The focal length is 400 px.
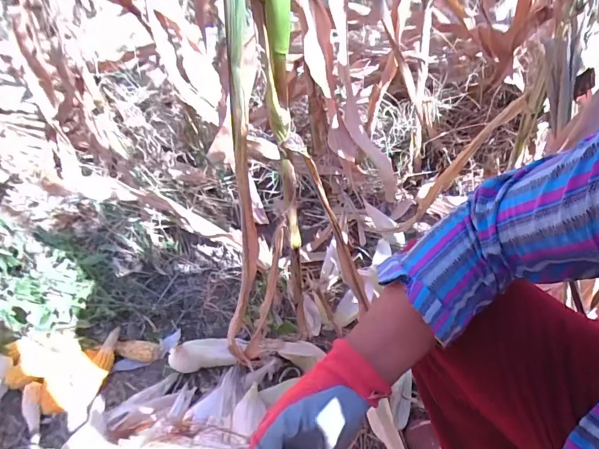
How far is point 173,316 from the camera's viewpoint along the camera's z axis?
1013mm

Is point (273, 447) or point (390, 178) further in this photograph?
point (390, 178)

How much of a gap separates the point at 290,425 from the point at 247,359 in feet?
1.717

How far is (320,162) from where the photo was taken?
1.094m

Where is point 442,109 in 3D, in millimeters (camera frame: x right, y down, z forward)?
(393, -314, 1061)

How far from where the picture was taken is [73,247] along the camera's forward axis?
114.1 cm

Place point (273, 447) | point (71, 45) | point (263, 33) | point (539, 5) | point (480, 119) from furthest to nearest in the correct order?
1. point (71, 45)
2. point (480, 119)
3. point (539, 5)
4. point (263, 33)
5. point (273, 447)

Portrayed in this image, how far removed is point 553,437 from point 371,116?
0.844m

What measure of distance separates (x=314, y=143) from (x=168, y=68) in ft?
1.460

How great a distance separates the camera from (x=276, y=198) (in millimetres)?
1091

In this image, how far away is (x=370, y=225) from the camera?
1.057m

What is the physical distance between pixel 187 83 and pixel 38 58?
40.9cm

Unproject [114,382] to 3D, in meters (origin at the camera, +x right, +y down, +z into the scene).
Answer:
(-0.414, 0.360, 0.967)

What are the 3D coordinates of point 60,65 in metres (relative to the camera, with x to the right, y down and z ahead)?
(-0.666, -0.450, 1.229)

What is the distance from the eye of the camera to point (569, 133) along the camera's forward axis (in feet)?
1.241

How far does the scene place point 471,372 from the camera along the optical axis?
1.590 ft

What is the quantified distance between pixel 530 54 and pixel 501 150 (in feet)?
0.856

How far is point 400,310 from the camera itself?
367 millimetres

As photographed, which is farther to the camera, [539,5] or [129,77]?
[129,77]

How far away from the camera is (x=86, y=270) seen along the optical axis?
1.097 metres

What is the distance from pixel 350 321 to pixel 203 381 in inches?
13.75

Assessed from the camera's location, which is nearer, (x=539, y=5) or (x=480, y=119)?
(x=539, y=5)

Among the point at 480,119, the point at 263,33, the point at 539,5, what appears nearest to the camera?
the point at 263,33
